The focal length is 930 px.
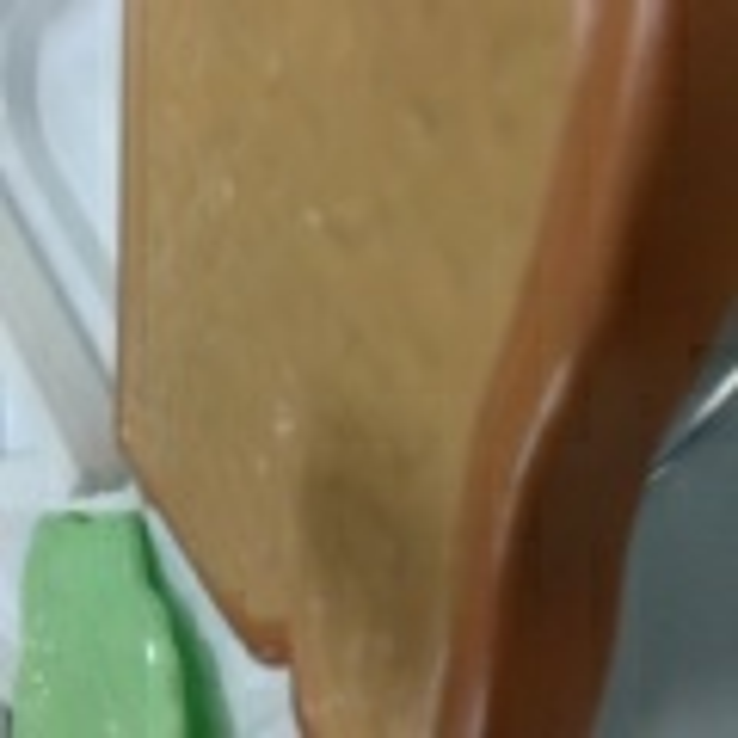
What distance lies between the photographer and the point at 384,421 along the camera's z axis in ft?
0.231

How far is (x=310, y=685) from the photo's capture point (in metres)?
0.086

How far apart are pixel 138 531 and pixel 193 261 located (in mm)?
73

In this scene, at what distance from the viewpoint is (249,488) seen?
94mm

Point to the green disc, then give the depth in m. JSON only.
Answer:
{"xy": [83, 630], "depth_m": 0.170}

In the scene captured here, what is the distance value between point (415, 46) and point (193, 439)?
0.187ft

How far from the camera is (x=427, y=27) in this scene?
0.199 ft

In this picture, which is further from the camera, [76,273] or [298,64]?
[76,273]

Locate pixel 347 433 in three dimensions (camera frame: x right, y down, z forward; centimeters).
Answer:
(-0.4, 0.3, 7.6)

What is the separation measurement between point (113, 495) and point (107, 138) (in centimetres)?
5.4

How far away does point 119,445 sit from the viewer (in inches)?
5.15

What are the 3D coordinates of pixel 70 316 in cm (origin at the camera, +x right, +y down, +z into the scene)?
(-5.0, -1.2, 14.1)

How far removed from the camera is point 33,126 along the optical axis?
154 mm

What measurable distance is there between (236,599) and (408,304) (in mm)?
47

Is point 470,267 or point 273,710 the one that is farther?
point 273,710

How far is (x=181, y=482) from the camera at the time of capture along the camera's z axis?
0.110 m

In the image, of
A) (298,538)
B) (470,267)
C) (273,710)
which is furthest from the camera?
(273,710)

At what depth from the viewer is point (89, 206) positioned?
14.9 cm
